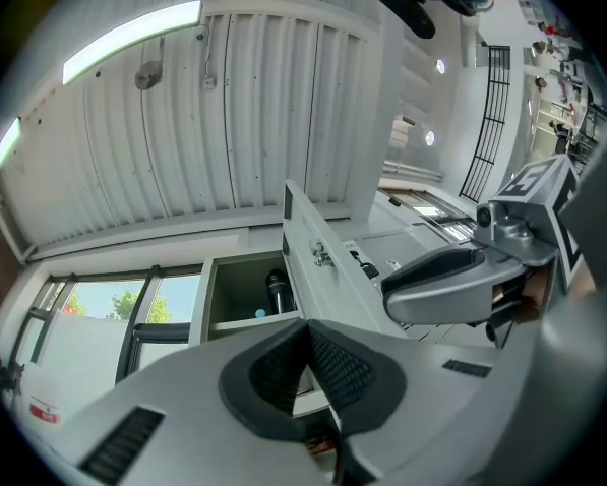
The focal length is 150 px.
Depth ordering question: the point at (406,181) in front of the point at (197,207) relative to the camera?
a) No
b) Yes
a

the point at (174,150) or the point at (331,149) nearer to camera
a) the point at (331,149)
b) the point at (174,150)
b

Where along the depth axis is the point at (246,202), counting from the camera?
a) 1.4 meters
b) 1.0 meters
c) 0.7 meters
a

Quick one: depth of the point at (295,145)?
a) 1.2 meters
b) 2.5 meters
a

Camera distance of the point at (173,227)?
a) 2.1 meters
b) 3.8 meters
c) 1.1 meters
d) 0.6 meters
c

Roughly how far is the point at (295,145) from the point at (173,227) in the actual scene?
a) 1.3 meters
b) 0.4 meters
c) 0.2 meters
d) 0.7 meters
a

